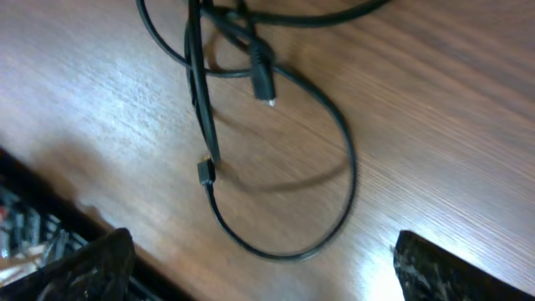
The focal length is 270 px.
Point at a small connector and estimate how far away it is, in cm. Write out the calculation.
Position in the image: (205, 165)
Opposite edges: (205, 160), (208, 184)
Span in the image = √((208 - 205)² + (184 - 160)²) = 24 px
Physical span ≈ 2.2 cm
Distance from the camera = focal length × physical span / span in the image = 270 × 2.2 / 24 = 24.8 cm
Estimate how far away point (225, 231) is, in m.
0.269
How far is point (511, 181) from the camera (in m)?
0.171
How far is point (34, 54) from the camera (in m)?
0.298
